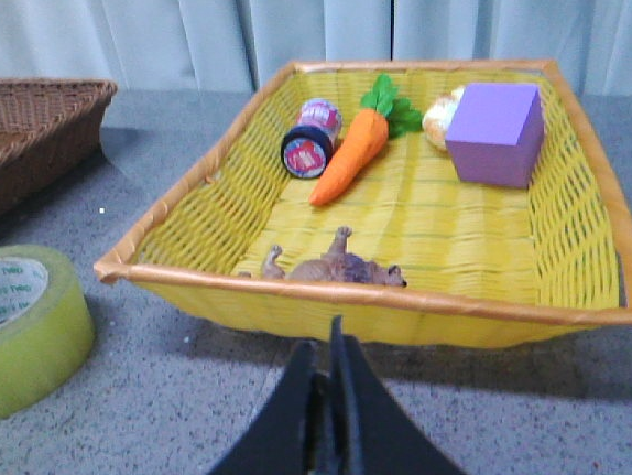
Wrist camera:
Between the yellow basket at (x=376, y=303) and the purple block at (x=494, y=135), which is at greater depth? Reply in plain English. -> Of the yellow basket at (x=376, y=303) and the purple block at (x=494, y=135), the one farther from the camera is the purple block.
How far away from the viewer does the toy carrot at (x=347, y=159) sit? Answer in centimetres. Reply in plain English. -> The toy carrot at (x=347, y=159) appears at a camera distance of 49.3 cm.
Which lies at the greater depth: pixel (x=532, y=388) or the small red-and-black roll at (x=306, y=150)? Reply in plain English. -> Of pixel (x=532, y=388) and the small red-and-black roll at (x=306, y=150), the more distant from the viewpoint is the small red-and-black roll at (x=306, y=150).
nearer the camera? pixel (x=620, y=323) or pixel (x=146, y=146)
Reply in plain English. -> Depth-wise, of pixel (x=620, y=323) and pixel (x=146, y=146), the nearer is pixel (x=620, y=323).
How long would a straight line from the purple block at (x=494, y=135) to the toy carrot at (x=347, y=159) be? Answer in centimetres. Reply in plain English. -> Measured point to point, the purple block at (x=494, y=135) and the toy carrot at (x=347, y=159) are 12.9 cm apart.
Depth of pixel (x=403, y=472) from the viewer? Answer in centimetres. Reply in plain English. -> The camera is separated from pixel (x=403, y=472) by 6.8 cm.
